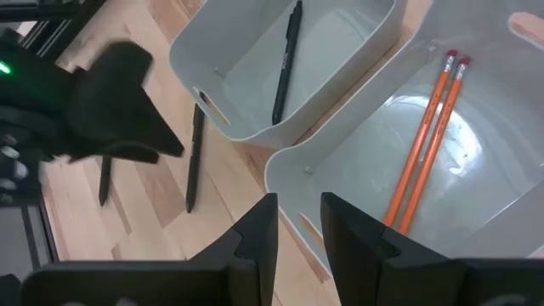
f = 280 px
Moving forward 0.04 meters along where it's aimed, does the hand stay short of the pencil bin at pixel (x=492, y=187)?

Yes.

Does aligning the hand with the pencil bin at pixel (x=492, y=187) involve moving right?

Yes.

